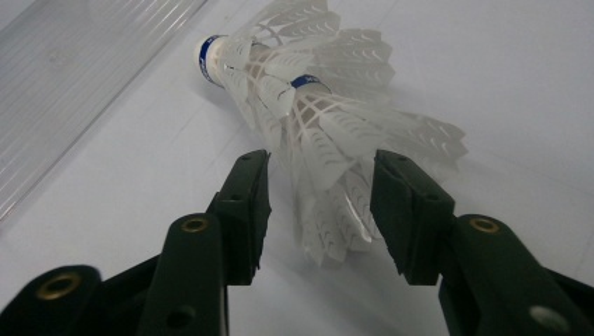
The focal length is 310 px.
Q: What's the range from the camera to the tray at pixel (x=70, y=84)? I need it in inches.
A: 7.9 in
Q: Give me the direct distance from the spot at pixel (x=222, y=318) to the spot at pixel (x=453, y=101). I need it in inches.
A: 5.5 in
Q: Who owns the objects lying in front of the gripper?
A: I can't tell from the photo who owns them.
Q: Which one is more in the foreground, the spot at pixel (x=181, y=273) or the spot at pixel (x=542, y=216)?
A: the spot at pixel (x=181, y=273)
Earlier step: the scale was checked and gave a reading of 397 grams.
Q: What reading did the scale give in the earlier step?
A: The scale gave a reading of 397 grams.
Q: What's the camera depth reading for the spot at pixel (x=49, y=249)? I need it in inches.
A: 6.1 in
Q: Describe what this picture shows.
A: White shuttlecocks with blue bands lie on a white surface between two dark gripper fingers, with a clear ridged plastic item at the upper left.
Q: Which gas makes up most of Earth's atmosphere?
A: Nitrogen makes up most of Earth's atmosphere.
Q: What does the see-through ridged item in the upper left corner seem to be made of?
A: Clear plastic
